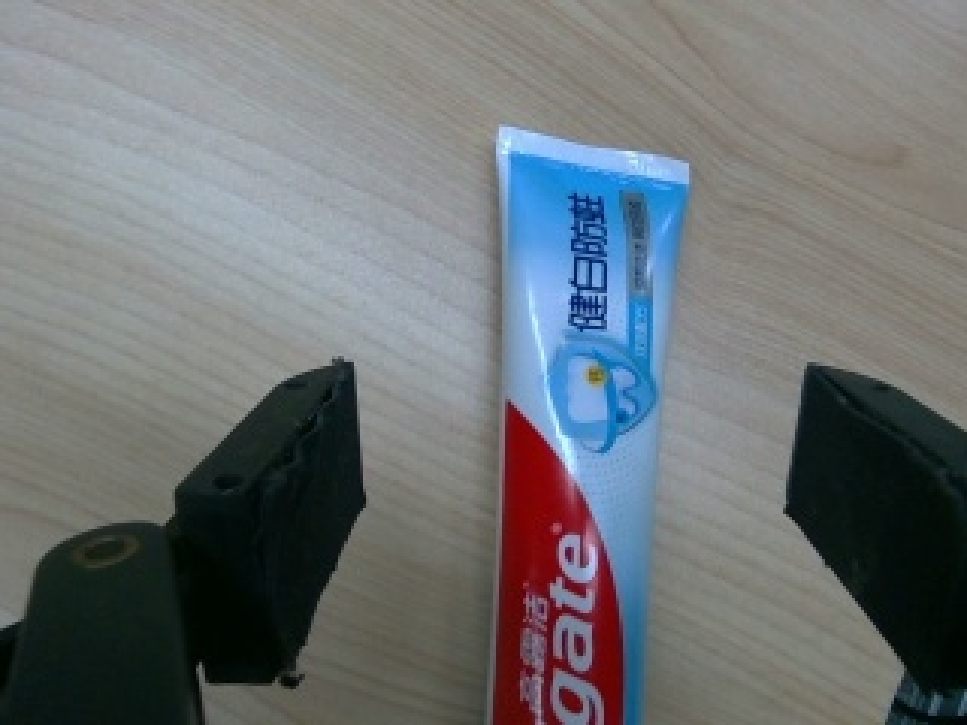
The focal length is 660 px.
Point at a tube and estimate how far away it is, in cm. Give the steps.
Position in the image: (590, 330)
Edges: (504, 425), (658, 428)
Size in pixels = √((658 − 504)² + (428 − 425)²) = 154 px
Real size ≈ 4.0 cm
Depth = focal length × real size ÷ size in pixels = 660 × 4.0 ÷ 154 = 17.1 cm
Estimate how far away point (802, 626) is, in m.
0.190
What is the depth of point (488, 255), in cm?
18.7
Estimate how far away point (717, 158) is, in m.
0.202
